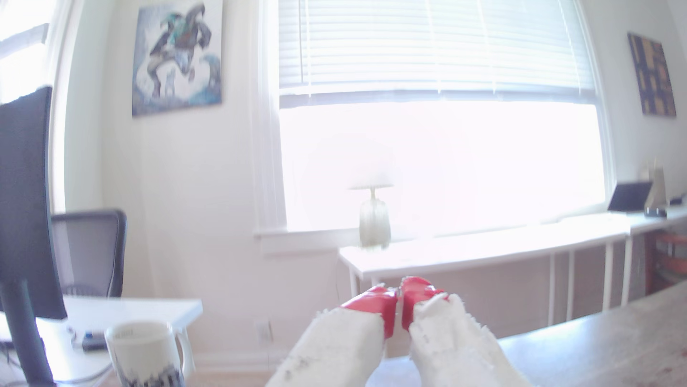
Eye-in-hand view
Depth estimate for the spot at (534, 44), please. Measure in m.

2.03 meters.

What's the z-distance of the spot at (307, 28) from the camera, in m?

1.90 meters.

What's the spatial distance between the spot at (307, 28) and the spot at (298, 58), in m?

0.15 meters.

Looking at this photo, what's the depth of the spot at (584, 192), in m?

2.10 meters.

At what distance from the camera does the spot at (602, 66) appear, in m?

2.07 meters.

